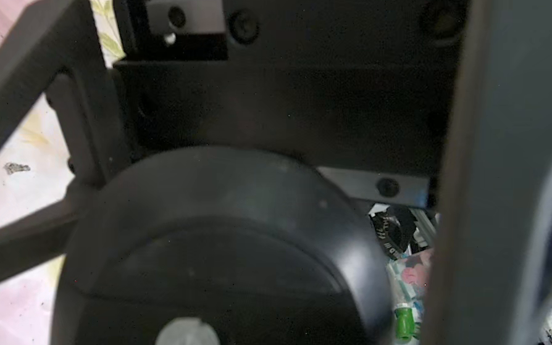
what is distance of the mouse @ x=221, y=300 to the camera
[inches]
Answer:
Looks like 2.5 inches.
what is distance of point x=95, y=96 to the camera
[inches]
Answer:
Looks like 4.2 inches.
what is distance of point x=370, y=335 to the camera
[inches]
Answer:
Looks like 2.7 inches.
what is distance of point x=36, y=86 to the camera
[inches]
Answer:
Looks like 3.4 inches.
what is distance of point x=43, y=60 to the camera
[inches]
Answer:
Looks like 3.5 inches.
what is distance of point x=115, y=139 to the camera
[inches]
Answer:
Looks like 4.5 inches.
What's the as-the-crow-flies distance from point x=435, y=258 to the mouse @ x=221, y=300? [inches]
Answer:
About 1.2 inches apart.
